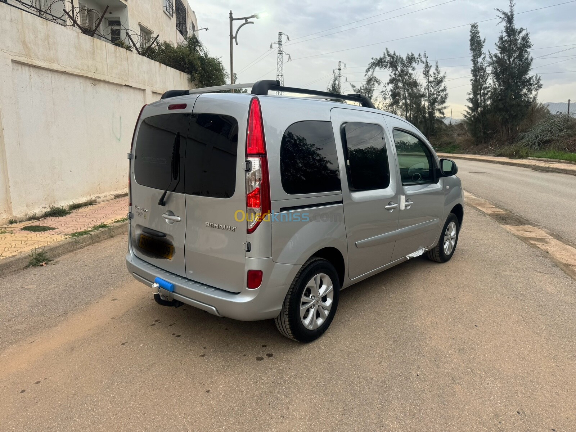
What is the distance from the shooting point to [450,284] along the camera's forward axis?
4484mm

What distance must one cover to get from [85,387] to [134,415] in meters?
0.51

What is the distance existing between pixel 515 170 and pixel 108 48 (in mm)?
17970

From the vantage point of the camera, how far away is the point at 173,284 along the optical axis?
303 cm

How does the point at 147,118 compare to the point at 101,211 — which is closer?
the point at 147,118

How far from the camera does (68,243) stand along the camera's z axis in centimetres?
575

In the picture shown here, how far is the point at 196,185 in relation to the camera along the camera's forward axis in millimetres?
2883

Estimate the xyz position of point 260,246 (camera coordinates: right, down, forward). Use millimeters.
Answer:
(-190, 210, 2648)

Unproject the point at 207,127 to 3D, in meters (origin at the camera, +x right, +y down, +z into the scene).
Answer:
(-0.59, -0.64, 2.83)

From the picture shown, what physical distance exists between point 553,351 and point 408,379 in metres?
1.30

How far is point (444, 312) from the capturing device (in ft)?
12.3

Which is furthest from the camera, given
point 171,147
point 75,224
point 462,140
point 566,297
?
point 462,140

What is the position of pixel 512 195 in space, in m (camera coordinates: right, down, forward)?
(6.31, -0.57, 10.91)

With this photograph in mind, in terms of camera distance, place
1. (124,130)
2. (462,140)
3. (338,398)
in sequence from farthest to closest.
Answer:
(462,140), (124,130), (338,398)

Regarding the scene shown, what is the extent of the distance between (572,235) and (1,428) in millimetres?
7854

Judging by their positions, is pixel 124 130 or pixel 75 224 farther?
pixel 124 130

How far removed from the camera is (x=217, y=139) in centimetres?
277

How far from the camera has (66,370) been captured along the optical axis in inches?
110

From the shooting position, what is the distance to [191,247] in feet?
9.66

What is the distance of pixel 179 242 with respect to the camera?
303cm

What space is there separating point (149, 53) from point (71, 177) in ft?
20.1

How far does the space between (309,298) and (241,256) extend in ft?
2.54
